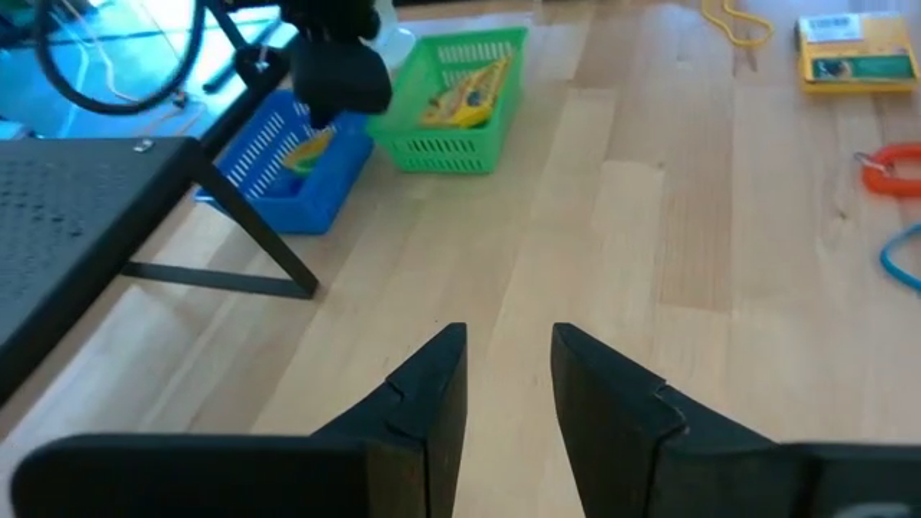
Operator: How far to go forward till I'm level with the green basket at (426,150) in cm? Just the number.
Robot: 30.6
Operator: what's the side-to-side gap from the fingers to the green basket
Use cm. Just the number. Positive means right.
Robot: -4.3
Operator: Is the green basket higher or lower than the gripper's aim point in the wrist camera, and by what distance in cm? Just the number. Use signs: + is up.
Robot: +1.1
